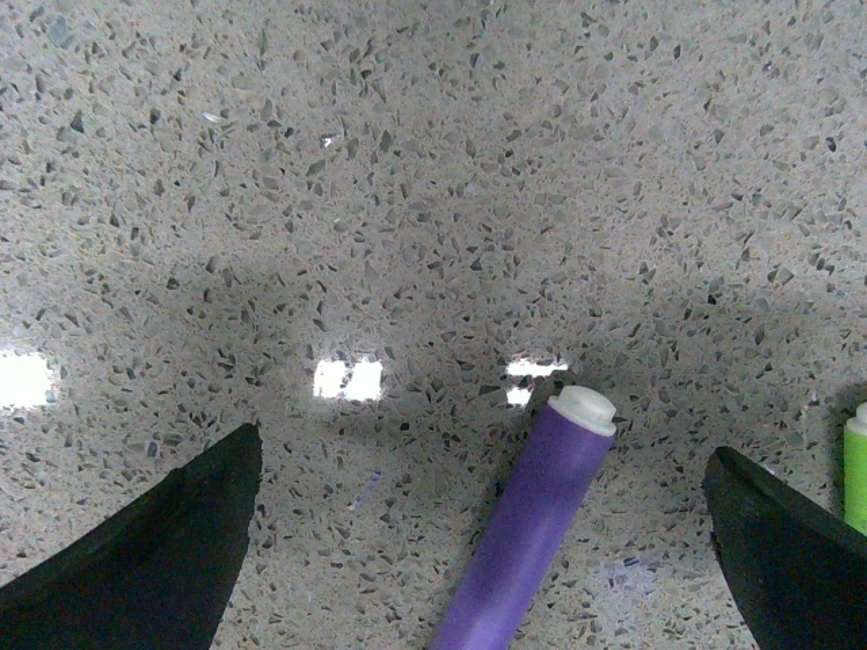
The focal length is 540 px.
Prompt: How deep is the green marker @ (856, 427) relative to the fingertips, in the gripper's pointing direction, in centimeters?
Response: 1.3 cm.

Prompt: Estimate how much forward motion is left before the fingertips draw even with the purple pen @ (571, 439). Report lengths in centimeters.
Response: 0.6 cm.

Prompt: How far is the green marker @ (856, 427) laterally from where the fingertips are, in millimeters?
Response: Right: 84 mm.

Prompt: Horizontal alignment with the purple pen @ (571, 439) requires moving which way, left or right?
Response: Right.

